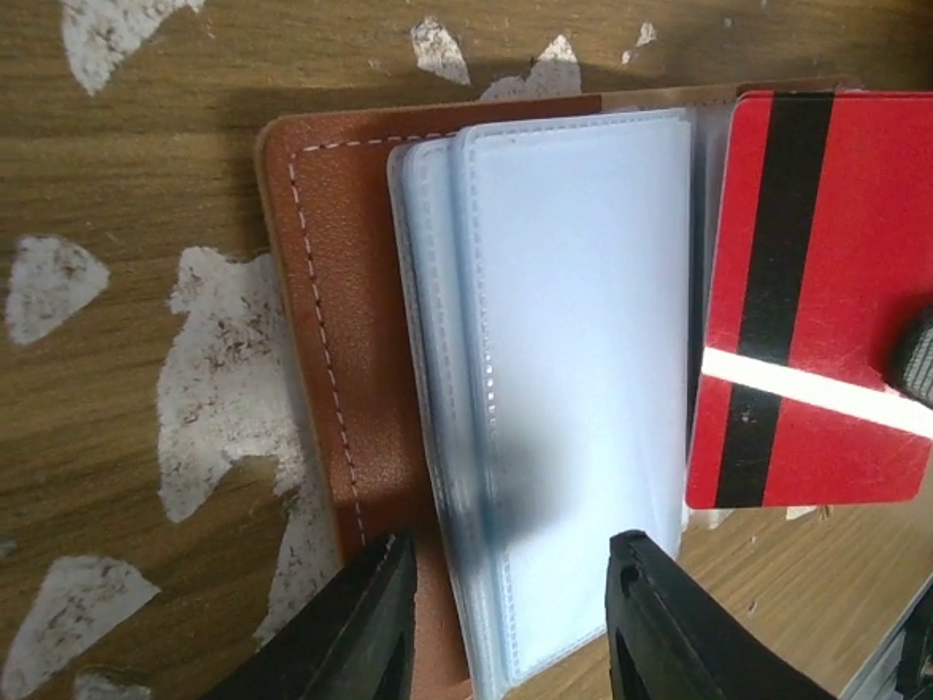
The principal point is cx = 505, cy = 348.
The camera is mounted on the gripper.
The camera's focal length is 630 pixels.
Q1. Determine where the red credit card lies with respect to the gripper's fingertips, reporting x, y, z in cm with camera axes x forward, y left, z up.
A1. (1.8, -6.5, 6.2)

